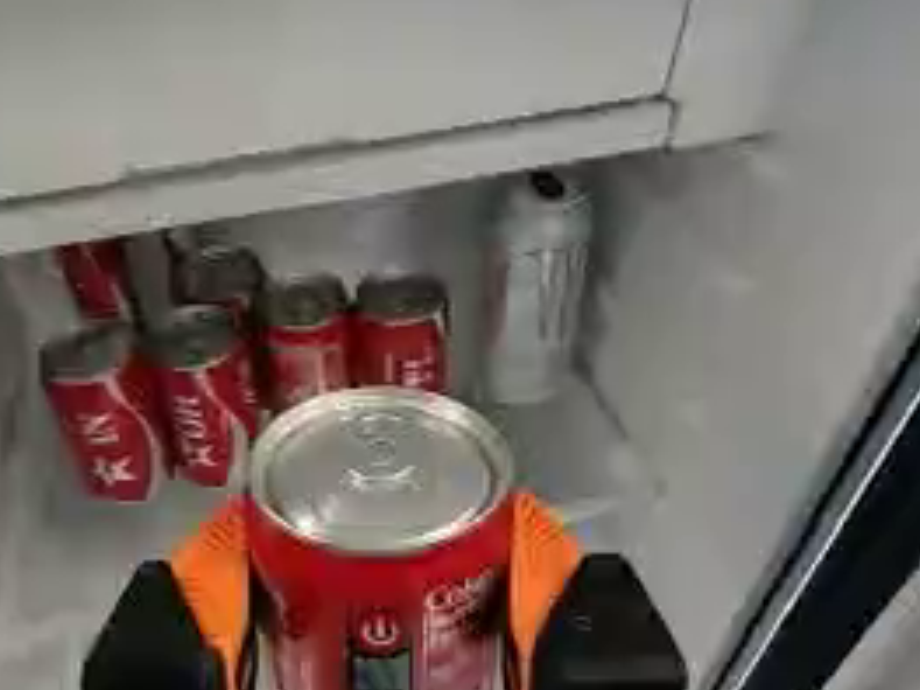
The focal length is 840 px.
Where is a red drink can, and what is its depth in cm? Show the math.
Location: (404, 302)
Edges: (355, 332), (446, 332)
Span in pixels = 446 - 355 = 91 px
Actual span ≈ 5.2 cm
Distance = focal length * actual span / span in pixels = 840 * 5.2 / 91 = 48.0 cm
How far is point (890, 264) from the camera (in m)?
0.29
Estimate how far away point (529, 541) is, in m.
0.17
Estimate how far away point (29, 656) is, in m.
0.44
